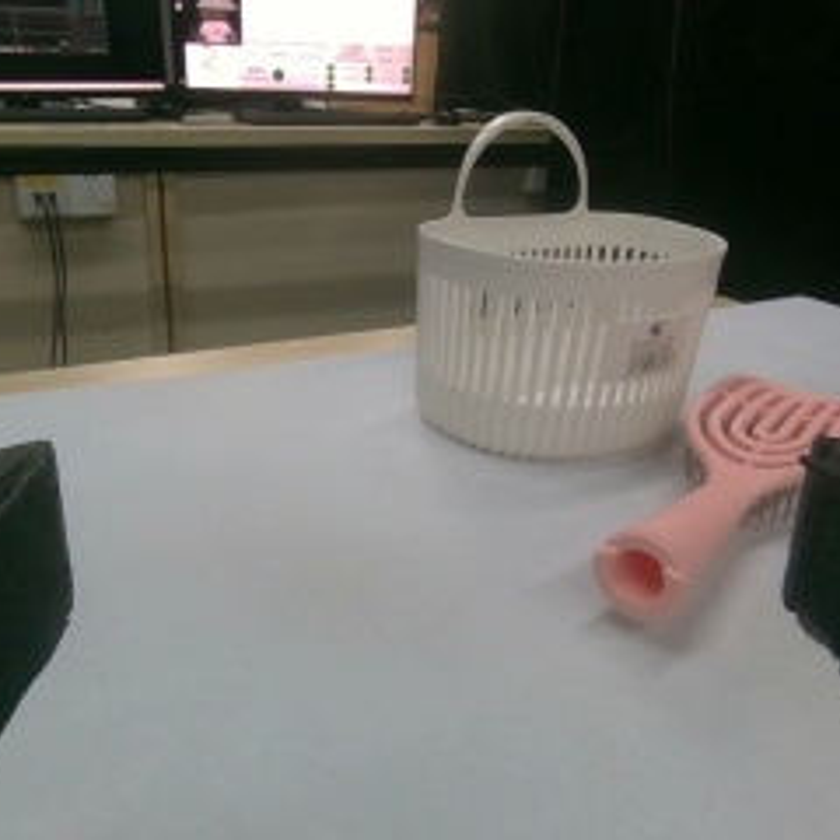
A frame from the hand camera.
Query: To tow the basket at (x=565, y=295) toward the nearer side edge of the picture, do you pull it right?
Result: Yes
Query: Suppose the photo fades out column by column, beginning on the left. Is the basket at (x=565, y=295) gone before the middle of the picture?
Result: No
